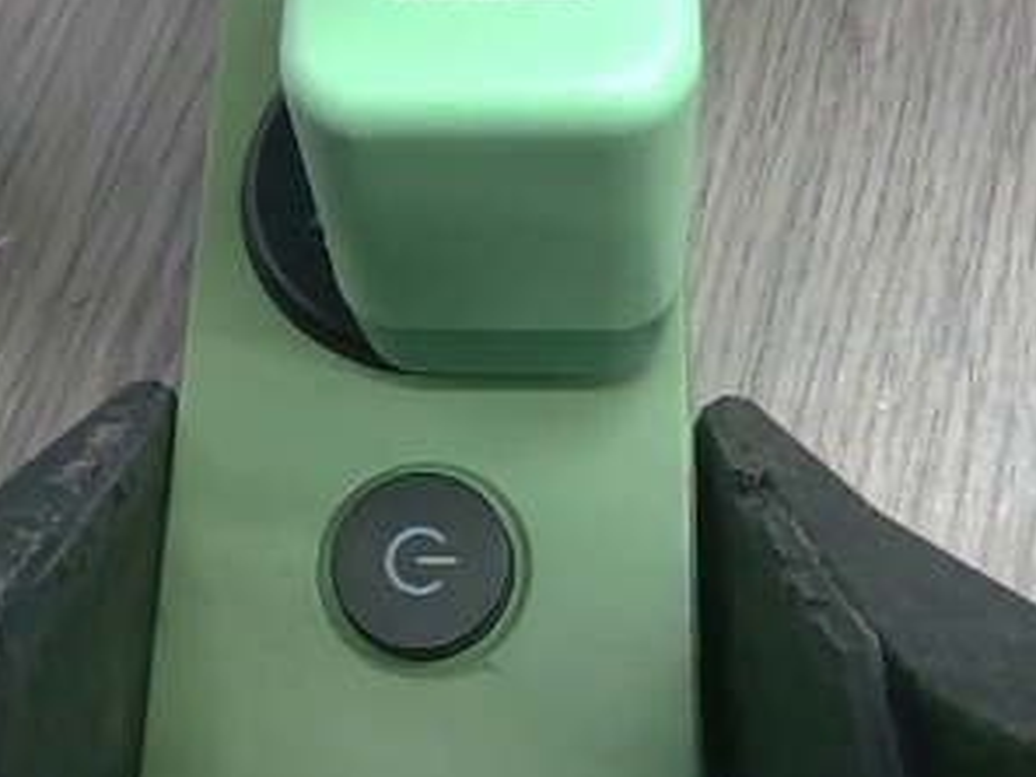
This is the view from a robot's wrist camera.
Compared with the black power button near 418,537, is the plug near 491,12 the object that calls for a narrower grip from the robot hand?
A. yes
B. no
B. no
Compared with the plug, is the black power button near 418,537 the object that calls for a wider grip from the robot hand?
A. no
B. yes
A. no
